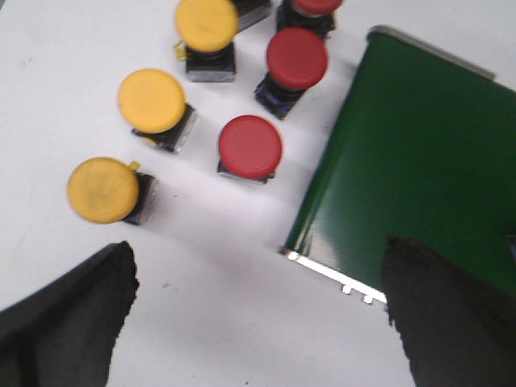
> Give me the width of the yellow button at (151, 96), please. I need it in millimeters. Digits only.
38
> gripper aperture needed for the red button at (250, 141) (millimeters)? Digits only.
36
